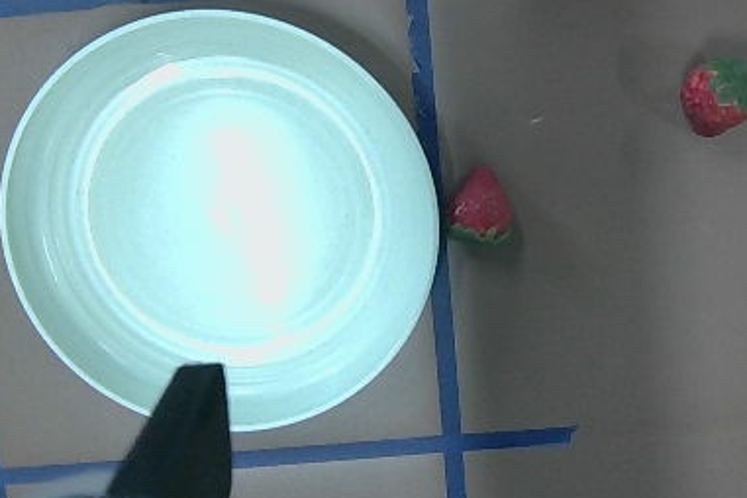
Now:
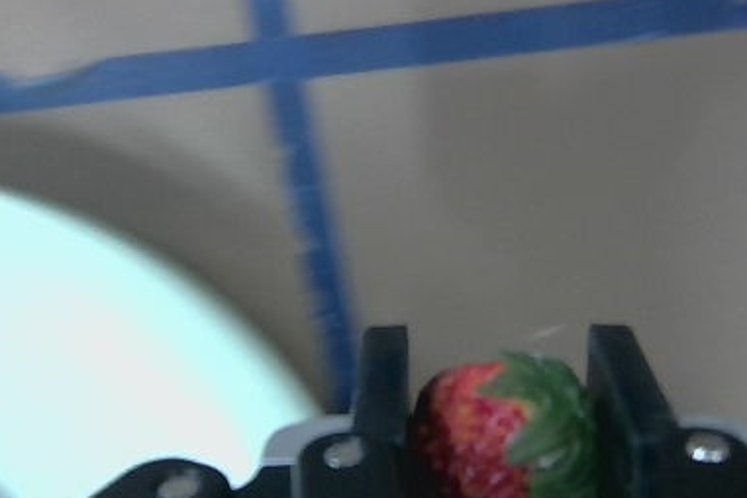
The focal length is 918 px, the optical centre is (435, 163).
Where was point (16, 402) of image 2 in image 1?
[256, 153]
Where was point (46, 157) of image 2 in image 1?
[288, 17]
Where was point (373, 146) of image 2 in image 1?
[456, 15]
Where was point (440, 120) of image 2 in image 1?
[490, 3]
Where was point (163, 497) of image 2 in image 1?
on the gripper
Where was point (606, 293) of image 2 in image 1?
[570, 97]
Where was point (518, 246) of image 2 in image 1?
[526, 70]
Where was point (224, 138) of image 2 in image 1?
[381, 9]
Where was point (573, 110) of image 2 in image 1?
[556, 0]
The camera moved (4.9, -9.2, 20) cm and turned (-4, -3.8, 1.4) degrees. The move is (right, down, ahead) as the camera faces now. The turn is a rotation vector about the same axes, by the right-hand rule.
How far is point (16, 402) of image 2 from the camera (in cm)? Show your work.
In image 1: (256, 153)
Lens distortion: small
With the camera's turn undone = (256, 153) rotated by (4, 3.8, -1.4) degrees = (317, 93)
Shift in y = 93 - 402 = -309 px
Pixels from centre = 93 - 163 = -70 px
Depth = (focal length * move down - pixels from centre * move ahead) / shift = (918 * (-9.2) - (-70) * 20) / (-309) = (-8445.6 - (-1400)) / (-309) = -7045.6 / (-309) = 22.8 cm
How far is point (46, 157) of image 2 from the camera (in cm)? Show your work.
In image 1: (288, 17)
Lens distortion: small
With the camera's turn undone = (288, 17) rotated by (4, 3.8, -1.4) degrees = (344, -45)
Shift in x = 344 - 46 = 298 px
Pixels from centre = 344 - 435 = -91 px
Depth = (focal length * move right - pixels from centre * move ahead) / shift = (918 * 4.9 - (-91) * 20) / 298 = (4498.2 - (-1820)) / 298 = 6318.2 / 298 = 21.2 cm
